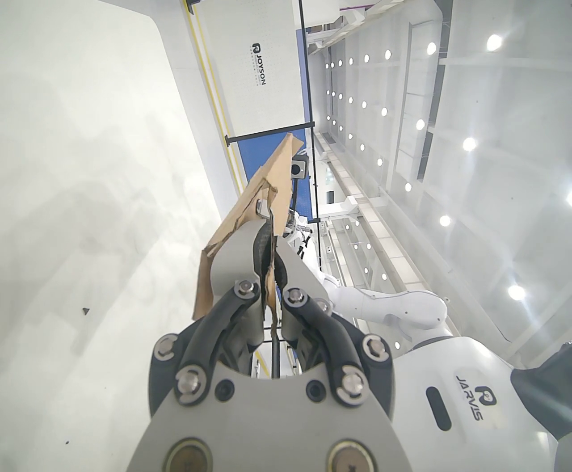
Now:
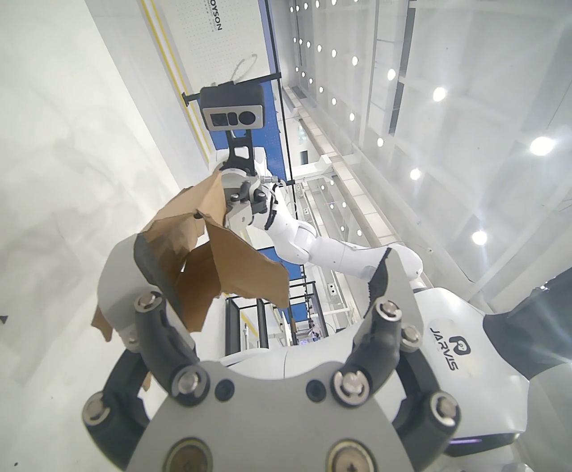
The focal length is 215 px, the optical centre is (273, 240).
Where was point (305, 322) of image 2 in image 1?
hidden
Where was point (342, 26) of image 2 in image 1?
[373, 81]
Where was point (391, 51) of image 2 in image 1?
[420, 103]
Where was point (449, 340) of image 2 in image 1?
[475, 390]
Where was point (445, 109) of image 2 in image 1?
[476, 159]
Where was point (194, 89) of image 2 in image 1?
[235, 132]
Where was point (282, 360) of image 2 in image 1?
hidden
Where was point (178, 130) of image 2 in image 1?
[217, 166]
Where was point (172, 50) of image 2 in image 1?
[220, 98]
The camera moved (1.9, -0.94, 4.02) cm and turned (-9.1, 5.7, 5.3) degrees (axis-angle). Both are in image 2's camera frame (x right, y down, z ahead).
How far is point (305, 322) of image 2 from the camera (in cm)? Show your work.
In image 1: hidden, so can't triangulate
Estimated depth ≈ 386.9 cm
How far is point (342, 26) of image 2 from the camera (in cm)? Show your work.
In image 1: (373, 81)
Lens distortion: too large to triangulate
Estimated depth ≈ 504.9 cm
